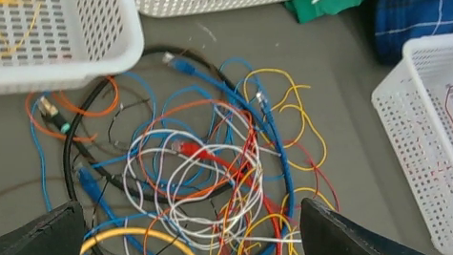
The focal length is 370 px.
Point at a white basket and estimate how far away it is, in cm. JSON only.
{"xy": [451, 194], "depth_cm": 50.5}
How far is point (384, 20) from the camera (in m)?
0.606
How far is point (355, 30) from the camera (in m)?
0.658
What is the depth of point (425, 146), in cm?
52.7
